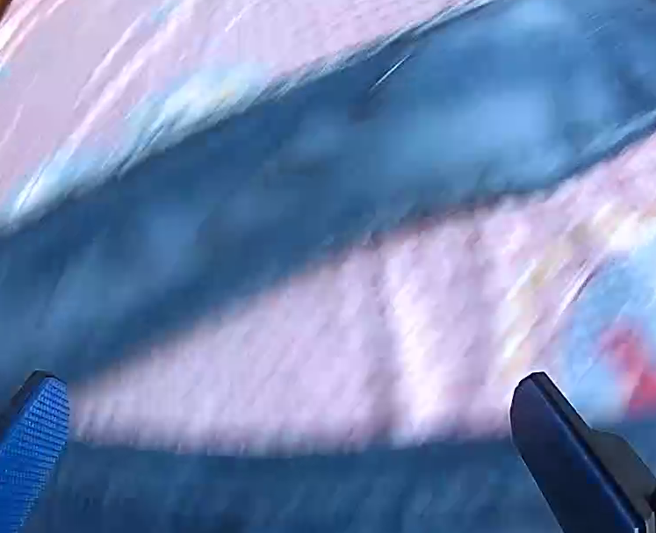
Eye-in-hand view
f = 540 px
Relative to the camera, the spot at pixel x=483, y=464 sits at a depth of 188 millimetres.
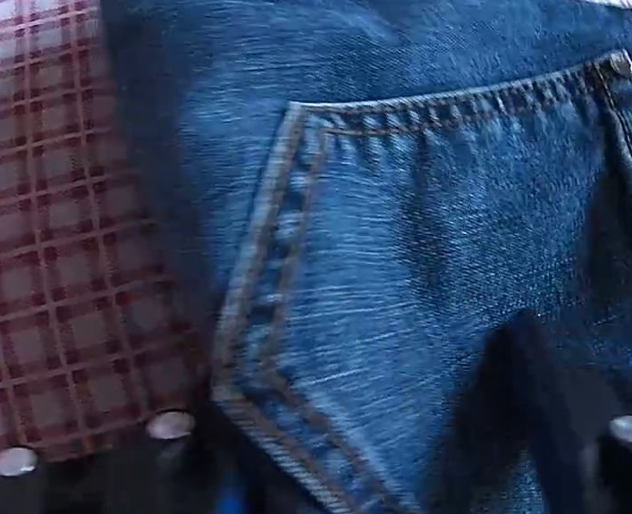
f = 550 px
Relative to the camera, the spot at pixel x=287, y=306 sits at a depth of 103 millimetres.
